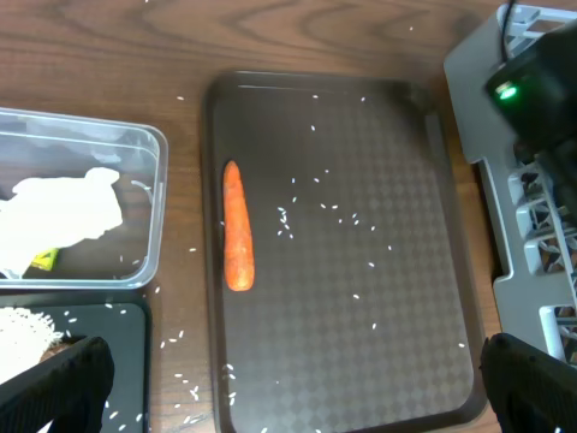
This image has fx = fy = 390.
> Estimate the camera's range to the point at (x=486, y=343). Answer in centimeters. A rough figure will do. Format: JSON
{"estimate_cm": 9}
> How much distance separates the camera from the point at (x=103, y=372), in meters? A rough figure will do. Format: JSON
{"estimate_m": 0.09}
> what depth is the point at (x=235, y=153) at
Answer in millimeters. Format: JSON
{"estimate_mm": 430}
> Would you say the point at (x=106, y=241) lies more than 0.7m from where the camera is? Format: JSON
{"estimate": false}
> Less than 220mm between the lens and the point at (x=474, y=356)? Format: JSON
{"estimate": false}
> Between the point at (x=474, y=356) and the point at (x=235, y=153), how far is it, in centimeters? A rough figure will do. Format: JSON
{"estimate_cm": 35}
